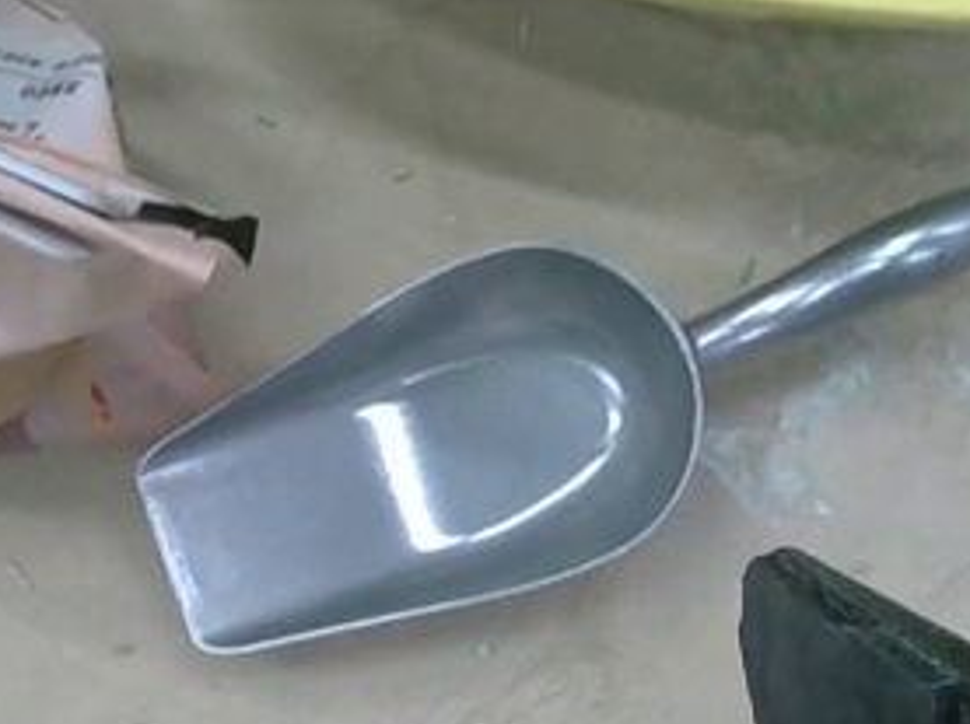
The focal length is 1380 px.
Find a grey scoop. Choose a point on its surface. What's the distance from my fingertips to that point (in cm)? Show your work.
Where the fingertips would meet: at (327, 580), depth ≈ 15.0 cm
Grey scoop: at (492, 435), depth ≈ 36.7 cm
Forward = object depth - fingertip depth = 36.7 - 15.0 = 21.7 cm
Right of the fingertips ≈ 4.2 cm
Down from the fingertips ≈ -1.6 cm
Straight-line distance = √(forward² + right² + down²) = √(21.7² + 4.2² + (-1.6)²) = 22.2 cm
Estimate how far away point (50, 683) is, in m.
0.377
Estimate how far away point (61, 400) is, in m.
0.341
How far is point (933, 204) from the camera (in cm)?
31.5
